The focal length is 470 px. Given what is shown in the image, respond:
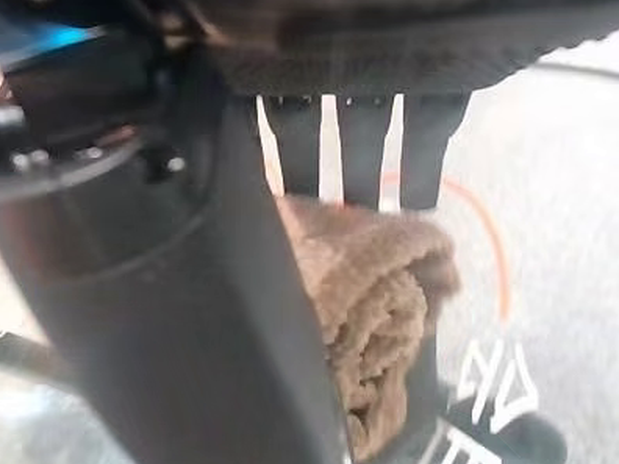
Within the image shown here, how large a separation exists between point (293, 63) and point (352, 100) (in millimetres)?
47

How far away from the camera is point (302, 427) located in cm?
7.9

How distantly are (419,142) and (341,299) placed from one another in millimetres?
46

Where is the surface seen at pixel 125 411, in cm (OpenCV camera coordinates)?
(-2.7, 2.7, 7.0)

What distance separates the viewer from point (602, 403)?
423mm

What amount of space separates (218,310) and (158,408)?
0.020 meters

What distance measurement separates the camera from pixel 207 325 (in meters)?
0.064

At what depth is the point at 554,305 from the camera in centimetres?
48.5

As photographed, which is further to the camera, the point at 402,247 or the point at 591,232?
the point at 591,232

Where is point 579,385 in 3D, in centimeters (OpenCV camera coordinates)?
(25.4, 14.4, 43.9)

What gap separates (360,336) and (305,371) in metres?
0.058

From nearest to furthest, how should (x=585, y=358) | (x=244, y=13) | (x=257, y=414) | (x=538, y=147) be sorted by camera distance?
(x=244, y=13) < (x=257, y=414) < (x=585, y=358) < (x=538, y=147)

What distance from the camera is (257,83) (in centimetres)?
6.5

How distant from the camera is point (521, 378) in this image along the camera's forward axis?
16.1 cm

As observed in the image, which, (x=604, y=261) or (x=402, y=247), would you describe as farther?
(x=604, y=261)

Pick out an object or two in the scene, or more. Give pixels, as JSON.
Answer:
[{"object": "cloth", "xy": [369, 303]}]

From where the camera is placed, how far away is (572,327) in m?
0.465

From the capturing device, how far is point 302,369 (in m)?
0.076
